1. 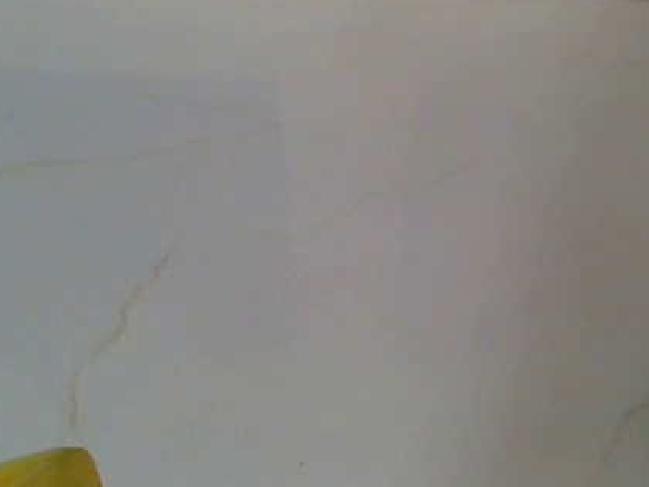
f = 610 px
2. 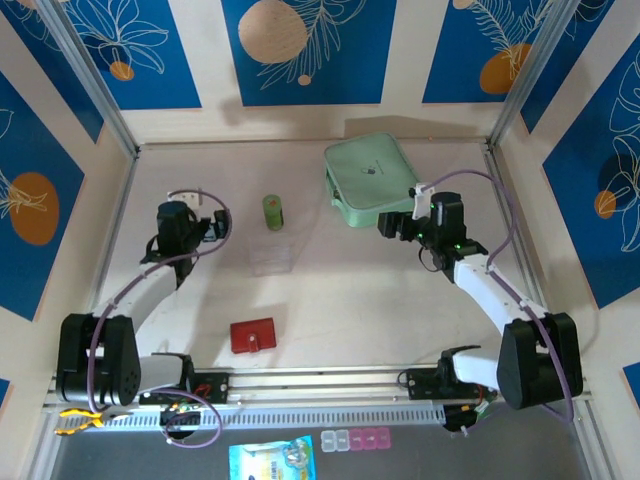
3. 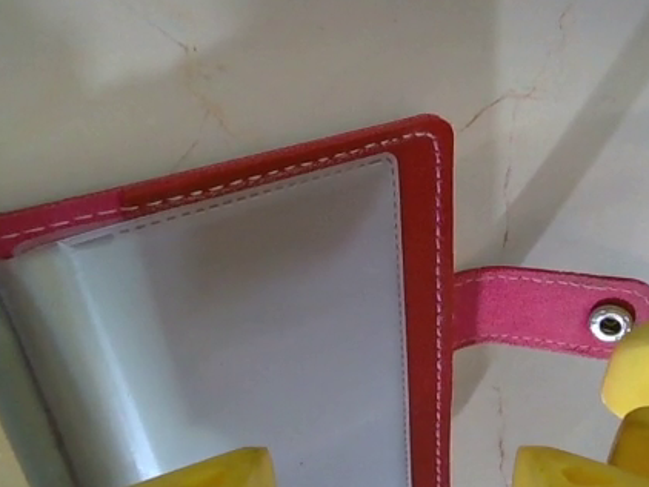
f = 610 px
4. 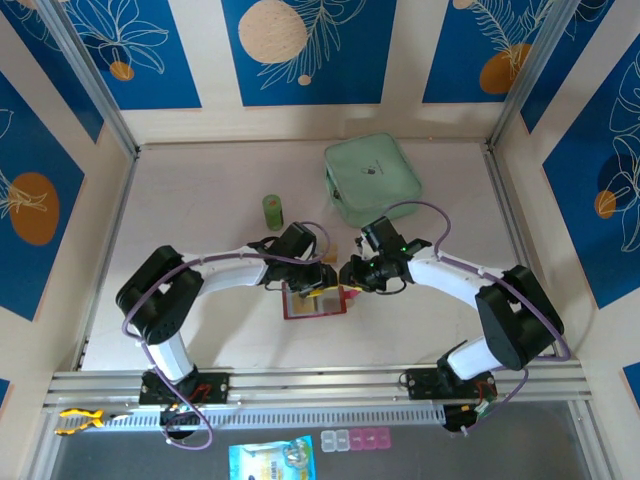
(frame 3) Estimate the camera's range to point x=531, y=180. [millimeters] Somewhere near 142 millimetres.
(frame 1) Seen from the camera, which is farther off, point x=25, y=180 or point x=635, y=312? Probably point x=25, y=180.
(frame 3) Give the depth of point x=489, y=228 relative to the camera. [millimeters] Around 139 millimetres.
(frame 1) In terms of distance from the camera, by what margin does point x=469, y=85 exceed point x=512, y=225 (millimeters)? About 61 millimetres further away.
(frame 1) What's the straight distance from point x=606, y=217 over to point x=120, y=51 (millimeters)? 288 millimetres
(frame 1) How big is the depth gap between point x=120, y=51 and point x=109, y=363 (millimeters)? Roughly 114 millimetres.
